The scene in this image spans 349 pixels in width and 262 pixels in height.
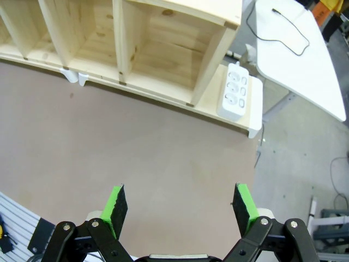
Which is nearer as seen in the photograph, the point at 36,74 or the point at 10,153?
the point at 10,153

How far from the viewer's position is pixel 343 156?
179.7 centimetres

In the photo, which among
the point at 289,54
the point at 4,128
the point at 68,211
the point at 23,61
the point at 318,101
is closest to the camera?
the point at 68,211

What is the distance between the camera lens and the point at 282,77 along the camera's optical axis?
737 mm

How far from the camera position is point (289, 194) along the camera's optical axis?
1.49m

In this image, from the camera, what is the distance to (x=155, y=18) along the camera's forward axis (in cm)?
47.7

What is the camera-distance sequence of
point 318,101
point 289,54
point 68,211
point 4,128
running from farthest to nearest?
point 289,54
point 318,101
point 4,128
point 68,211

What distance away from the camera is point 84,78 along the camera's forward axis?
512 mm

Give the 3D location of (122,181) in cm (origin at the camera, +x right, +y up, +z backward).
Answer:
(-13.2, -11.5, -47.6)

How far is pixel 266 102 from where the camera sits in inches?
69.73

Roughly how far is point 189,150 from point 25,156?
47.1cm

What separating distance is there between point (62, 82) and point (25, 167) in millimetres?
284

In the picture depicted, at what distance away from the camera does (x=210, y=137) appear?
22.00 inches

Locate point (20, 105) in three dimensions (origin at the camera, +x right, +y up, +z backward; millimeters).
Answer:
(-489, 93, -489)

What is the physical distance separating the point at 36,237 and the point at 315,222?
198.0 centimetres

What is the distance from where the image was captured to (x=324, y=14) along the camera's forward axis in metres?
1.91

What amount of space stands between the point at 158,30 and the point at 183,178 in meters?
0.42

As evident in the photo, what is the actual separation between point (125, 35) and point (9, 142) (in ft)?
1.51

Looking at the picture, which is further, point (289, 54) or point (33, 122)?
point (289, 54)

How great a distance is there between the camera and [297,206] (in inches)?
57.73

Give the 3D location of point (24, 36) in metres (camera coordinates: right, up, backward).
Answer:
(-0.466, 0.305, -0.426)

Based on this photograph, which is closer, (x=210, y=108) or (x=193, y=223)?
(x=193, y=223)

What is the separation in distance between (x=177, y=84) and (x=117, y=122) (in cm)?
19.1
